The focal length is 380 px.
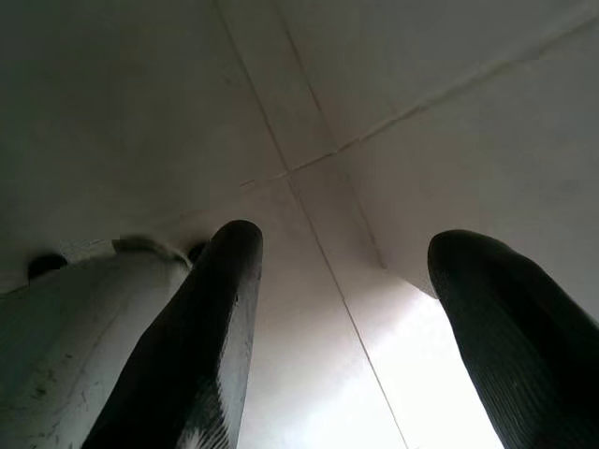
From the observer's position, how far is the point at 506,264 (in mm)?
76

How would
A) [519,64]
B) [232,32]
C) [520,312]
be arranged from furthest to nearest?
[232,32] → [519,64] → [520,312]

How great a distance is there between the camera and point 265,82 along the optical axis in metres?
0.632

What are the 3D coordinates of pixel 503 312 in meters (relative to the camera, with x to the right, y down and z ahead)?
(0.037, 0.018, 0.069)

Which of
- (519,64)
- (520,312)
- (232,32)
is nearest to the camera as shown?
(520,312)

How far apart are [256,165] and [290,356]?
0.350 m

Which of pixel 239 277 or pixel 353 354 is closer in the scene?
pixel 239 277

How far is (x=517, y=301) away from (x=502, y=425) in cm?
2.4

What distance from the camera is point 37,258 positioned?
61.6 cm

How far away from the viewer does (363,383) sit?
2.317ft

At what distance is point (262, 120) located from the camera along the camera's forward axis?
0.637 m

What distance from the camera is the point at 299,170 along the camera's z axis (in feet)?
2.141

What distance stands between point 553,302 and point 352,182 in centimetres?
57.5

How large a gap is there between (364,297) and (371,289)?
20mm

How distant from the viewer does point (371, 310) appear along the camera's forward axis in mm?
696

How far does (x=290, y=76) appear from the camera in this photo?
631 millimetres

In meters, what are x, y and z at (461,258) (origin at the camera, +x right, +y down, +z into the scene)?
(0.037, 0.010, 0.086)

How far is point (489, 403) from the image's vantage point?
0.076 m

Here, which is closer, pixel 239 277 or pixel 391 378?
pixel 239 277

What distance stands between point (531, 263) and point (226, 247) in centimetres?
6.4

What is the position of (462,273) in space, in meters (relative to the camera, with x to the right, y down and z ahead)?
(0.036, 0.013, 0.084)

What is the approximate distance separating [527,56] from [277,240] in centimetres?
51.3

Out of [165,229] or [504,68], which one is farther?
[165,229]
